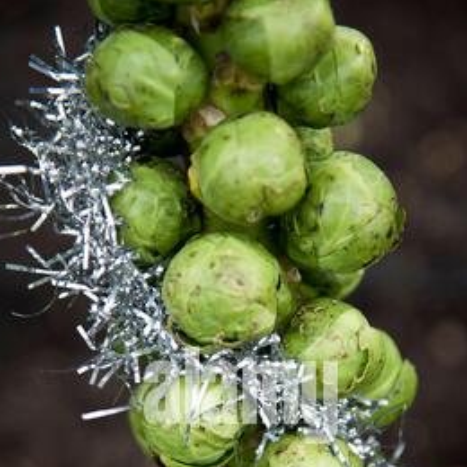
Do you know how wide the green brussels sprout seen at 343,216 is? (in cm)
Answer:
3.8 centimetres
